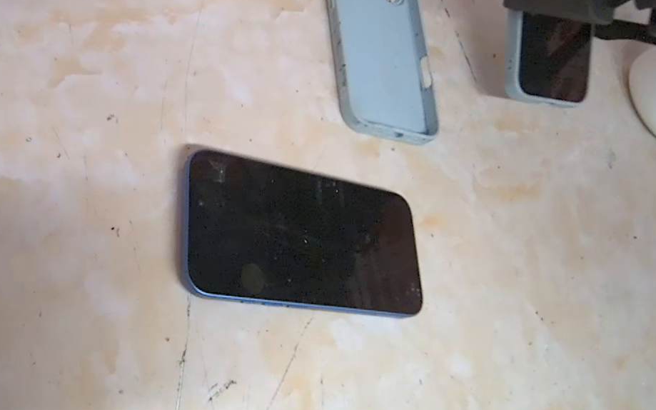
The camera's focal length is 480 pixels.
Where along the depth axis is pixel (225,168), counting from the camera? Depth: 24 cm.
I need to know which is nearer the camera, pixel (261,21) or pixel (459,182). Closer: pixel (261,21)
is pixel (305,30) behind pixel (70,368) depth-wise Yes.
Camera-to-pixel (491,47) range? That's 44 cm.
